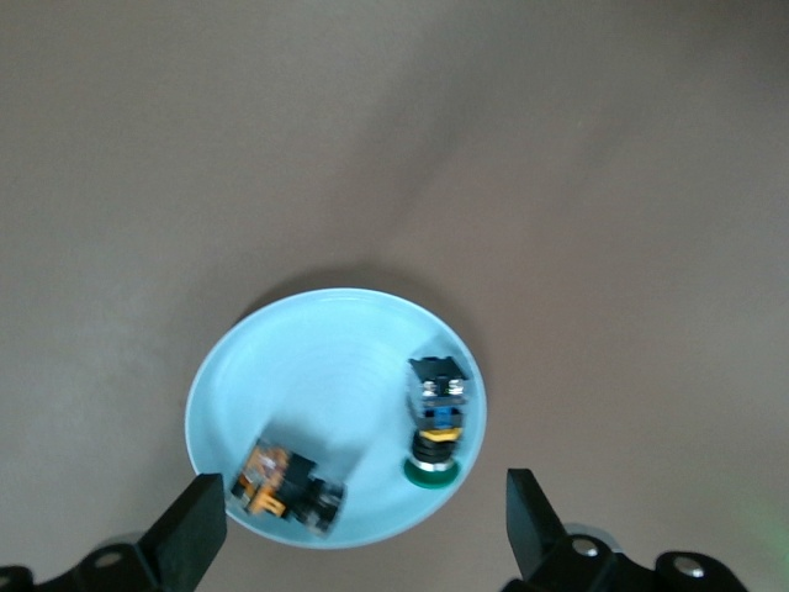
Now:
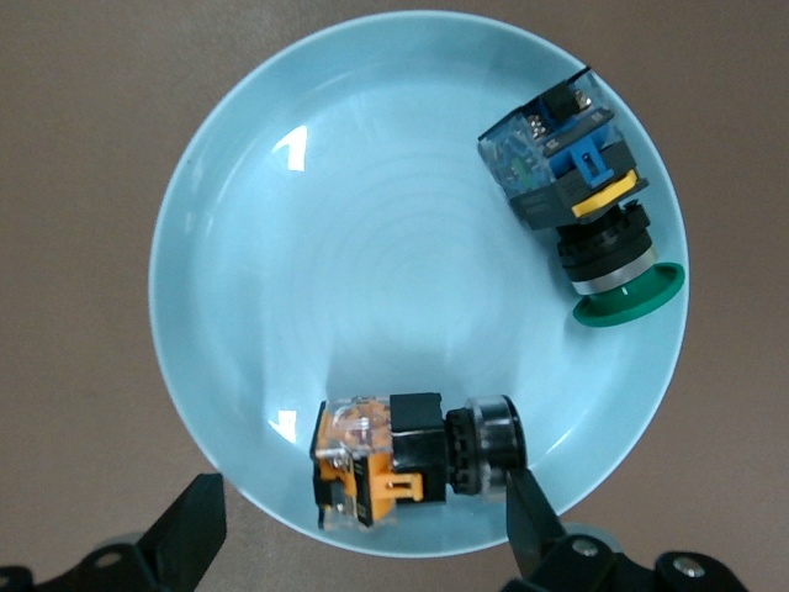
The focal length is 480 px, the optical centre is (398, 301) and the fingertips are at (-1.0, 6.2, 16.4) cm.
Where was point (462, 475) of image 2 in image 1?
[304, 515]
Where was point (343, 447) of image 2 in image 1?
[256, 474]
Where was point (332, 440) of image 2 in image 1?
[252, 467]
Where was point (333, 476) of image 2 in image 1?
[244, 484]
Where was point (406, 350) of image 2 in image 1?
[311, 431]
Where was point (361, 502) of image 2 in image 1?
[250, 502]
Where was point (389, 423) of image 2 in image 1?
[284, 471]
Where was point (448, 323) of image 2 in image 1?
[339, 430]
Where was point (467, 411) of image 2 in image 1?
[322, 483]
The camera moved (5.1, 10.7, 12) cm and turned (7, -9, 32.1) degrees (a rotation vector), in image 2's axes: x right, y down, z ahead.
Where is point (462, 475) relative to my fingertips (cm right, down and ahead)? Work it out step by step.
In image 1: (304, 515)
Lens distortion: small
Without the rotation = (304, 515) rotated by (-7, 9, -32.1) degrees = (526, 585)
Disparity in y = 585 - 475 = 110 px
Pixels from centre = 585 - 301 = 284 px
Depth = (focal length * move down - pixels from centre * move ahead) / disparity = (480 * 10.7 - 284 * 12) / 110 = (5136 - 3408) / 110 = 1728 / 110 = 15.7 cm
Right of the camera = (x - centre x) * depth / focal length = (462 - 398) * 15.7 / 480 = 2.1 cm
Down from the camera = (y - centre y) * depth / focal length = (475 - 301) * 15.7 / 480 = 5.7 cm
From the fingertips = (right, down, depth) - fingertips = (2.1, 5.7, 15.7) - (-1.0, 6.2, 16.4) = (3.1, -0.5, -0.7) cm
Is that point where the fingertips would close? maybe
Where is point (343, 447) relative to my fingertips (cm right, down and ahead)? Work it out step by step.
In image 1: (256, 474)
Lens distortion: small
Without the rotation = (256, 474) rotated by (-7, 9, -32.1) degrees = (459, 569)
Disparity in y = 569 - 447 = 122 px
Pixels from centre = 569 - 301 = 268 px
Depth = (focal length * move down - pixels from centre * move ahead) / disparity = (480 * 10.7 - 268 * 12) / 122 = (5136 - 3216) / 122 = 1920 / 122 = 15.7 cm
Right of the camera = (x - centre x) * depth / focal length = (343 - 398) * 15.7 / 480 = -1.8 cm
Down from the camera = (y - centre y) * depth / focal length = (447 - 301) * 15.7 / 480 = 4.8 cm
From the fingertips = (right, down, depth) - fingertips = (-1.8, 4.8, 15.7) - (-1.0, 6.2, 16.4) = (-0.8, -1.4, -0.7) cm
Is that point where the fingertips would close? maybe
